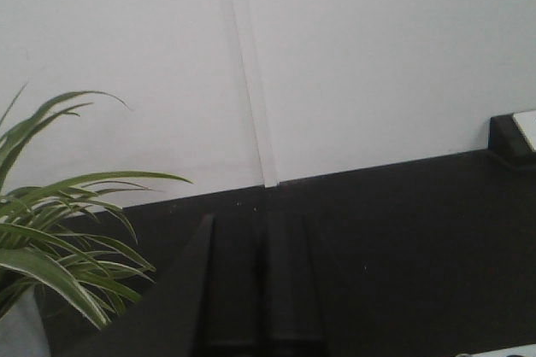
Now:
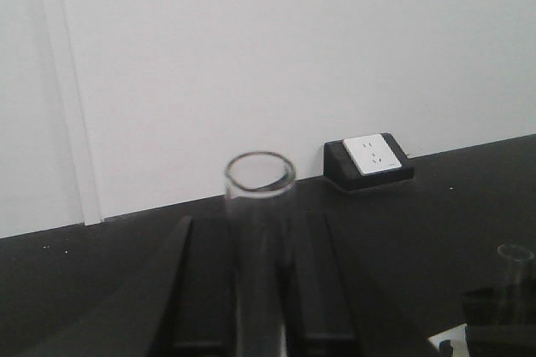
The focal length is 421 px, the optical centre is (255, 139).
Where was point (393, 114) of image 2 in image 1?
out of view
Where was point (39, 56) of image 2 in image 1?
[231, 52]
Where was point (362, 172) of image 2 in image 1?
[533, 149]
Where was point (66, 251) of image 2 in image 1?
[254, 209]
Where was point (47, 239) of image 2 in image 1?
[238, 197]
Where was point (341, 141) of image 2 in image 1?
[510, 115]
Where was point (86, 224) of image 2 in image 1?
[266, 186]
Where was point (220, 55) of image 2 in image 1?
[384, 36]
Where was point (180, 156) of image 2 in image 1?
[343, 131]
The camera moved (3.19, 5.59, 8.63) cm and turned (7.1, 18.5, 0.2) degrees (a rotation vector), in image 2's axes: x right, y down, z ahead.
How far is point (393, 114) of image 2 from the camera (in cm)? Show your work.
Match in image 1: out of view, so can't triangulate
Depth ≈ 86.4 cm
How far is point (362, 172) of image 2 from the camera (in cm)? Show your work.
Match in image 1: (533, 149)
Lens distortion: small
Without the rotation = (533, 149) rotated by (-7.1, -18.5, -0.2) degrees = (369, 196)
Shift in y = 196 - 172 = 24 px
Pixels from centre = 196 - 139 = 57 px
Depth = (focal length · move down - pixels from centre · move ahead) / shift = (421 · 5.59 - 57 · 8.63) / 24 = (2353.39 - 491.91) / 24 = 1861.48 / 24 = 77.6 cm
